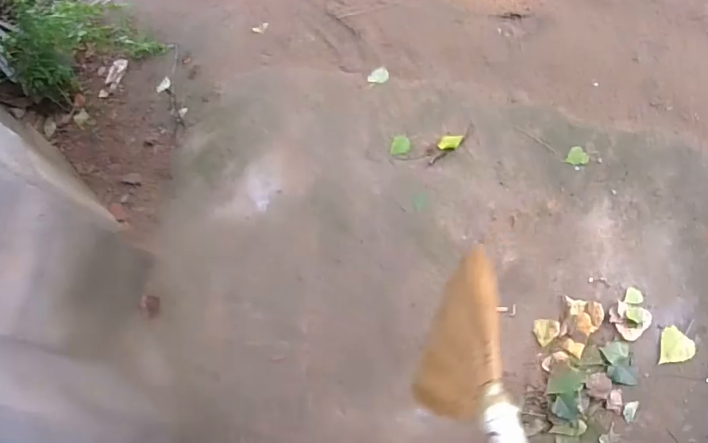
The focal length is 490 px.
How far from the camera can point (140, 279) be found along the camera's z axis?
1509 mm

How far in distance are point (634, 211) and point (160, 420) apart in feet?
4.91

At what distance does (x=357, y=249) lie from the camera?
1.39m

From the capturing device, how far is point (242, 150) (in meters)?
1.70

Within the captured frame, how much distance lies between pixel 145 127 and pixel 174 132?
21.3cm

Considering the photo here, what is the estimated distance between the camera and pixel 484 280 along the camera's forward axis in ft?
2.75

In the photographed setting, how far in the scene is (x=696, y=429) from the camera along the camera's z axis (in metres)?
0.90

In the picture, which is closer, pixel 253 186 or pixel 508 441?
pixel 508 441

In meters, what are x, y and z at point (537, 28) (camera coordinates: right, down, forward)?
(0.647, -0.735, 1.619)

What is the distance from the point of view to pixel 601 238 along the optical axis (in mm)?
1206

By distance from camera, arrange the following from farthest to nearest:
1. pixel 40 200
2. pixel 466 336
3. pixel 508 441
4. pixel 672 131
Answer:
pixel 672 131 → pixel 40 200 → pixel 466 336 → pixel 508 441

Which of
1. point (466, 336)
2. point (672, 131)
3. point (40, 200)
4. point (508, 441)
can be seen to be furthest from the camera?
point (672, 131)

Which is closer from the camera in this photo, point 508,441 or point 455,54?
point 508,441

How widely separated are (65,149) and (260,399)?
1657mm

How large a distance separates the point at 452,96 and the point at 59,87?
1.78 metres

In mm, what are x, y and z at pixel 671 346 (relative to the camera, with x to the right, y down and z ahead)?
(787, 302, 1002)

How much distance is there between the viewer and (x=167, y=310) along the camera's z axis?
147.2 cm

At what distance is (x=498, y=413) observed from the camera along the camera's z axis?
2.153ft

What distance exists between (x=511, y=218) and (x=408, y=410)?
1.940 ft

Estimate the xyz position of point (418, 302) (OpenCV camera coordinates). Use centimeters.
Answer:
(16.5, 20.8, 124.1)

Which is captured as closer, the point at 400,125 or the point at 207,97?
the point at 400,125

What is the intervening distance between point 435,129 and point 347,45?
58.5cm

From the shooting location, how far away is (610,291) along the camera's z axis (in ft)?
3.70
